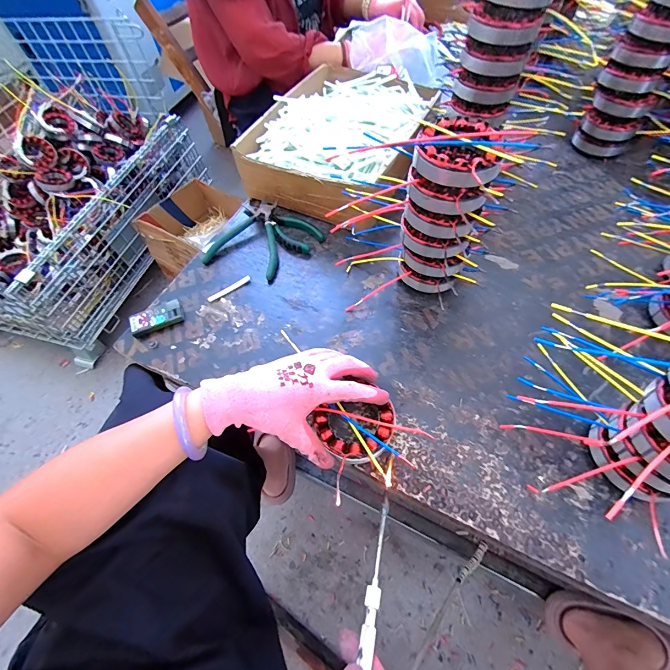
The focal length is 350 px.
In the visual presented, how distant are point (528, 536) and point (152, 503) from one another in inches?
14.04

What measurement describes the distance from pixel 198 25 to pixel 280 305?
0.793 metres

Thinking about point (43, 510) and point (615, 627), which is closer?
point (43, 510)

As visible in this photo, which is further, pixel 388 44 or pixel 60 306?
pixel 60 306

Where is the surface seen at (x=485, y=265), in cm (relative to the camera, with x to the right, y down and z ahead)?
(22.1, -10.2, 50.9)

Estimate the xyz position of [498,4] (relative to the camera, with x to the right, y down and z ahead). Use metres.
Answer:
(0.195, -0.395, 0.416)

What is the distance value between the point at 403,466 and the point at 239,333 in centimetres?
26.4

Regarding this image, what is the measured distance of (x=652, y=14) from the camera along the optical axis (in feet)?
1.631

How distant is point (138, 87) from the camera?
3.762 feet

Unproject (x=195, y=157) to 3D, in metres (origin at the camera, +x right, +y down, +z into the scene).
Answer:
(-0.509, -0.647, 1.262)

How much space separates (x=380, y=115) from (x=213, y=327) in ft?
1.459

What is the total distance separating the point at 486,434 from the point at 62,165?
1.309 m

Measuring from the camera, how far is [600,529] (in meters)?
0.328

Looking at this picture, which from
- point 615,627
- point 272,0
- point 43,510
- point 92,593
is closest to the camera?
point 43,510

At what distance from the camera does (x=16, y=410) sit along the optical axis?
107.2cm

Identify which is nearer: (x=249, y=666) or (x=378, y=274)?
(x=249, y=666)

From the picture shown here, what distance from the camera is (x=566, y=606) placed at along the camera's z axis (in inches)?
22.65

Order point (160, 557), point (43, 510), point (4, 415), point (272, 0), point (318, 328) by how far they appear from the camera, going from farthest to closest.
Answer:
point (4, 415)
point (272, 0)
point (318, 328)
point (160, 557)
point (43, 510)

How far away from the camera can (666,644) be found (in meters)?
0.506

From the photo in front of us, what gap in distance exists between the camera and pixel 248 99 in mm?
905

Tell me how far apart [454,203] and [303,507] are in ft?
2.560

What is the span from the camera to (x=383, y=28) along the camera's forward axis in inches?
24.01

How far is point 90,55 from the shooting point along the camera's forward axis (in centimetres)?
109.4
